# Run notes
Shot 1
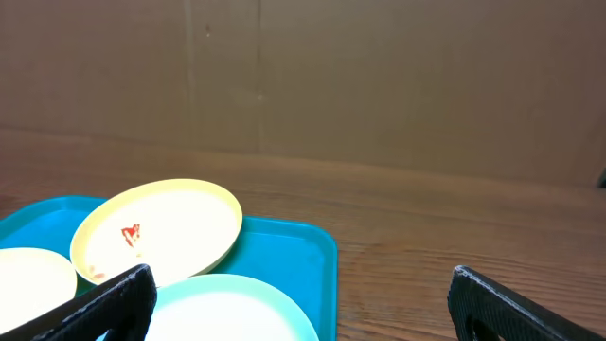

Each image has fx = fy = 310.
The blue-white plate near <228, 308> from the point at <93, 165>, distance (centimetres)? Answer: 43.5
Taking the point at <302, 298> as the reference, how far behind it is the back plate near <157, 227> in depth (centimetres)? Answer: 8.0
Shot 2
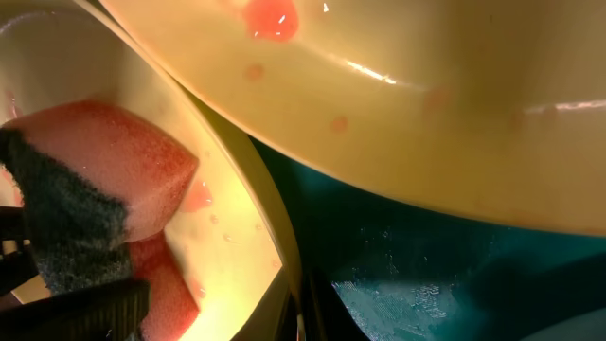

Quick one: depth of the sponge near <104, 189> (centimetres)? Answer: 8.3
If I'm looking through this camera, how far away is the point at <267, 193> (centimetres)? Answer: 8.7
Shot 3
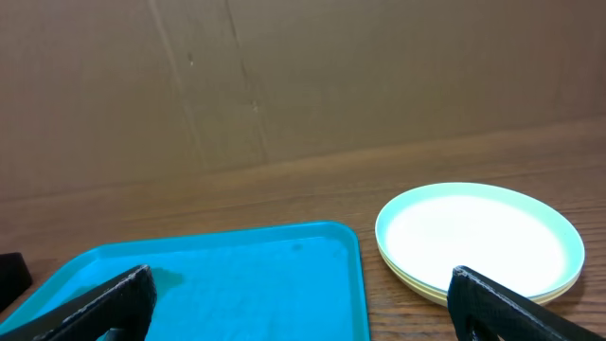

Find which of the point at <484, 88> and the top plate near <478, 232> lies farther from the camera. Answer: point at <484, 88>
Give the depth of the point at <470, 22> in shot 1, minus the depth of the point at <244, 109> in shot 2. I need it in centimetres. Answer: 42.5
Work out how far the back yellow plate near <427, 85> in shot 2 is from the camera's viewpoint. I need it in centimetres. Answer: 6.6
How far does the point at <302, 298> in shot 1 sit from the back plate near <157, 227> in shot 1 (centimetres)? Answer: 20.8
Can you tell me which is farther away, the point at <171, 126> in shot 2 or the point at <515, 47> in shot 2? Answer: point at <171, 126> in shot 2
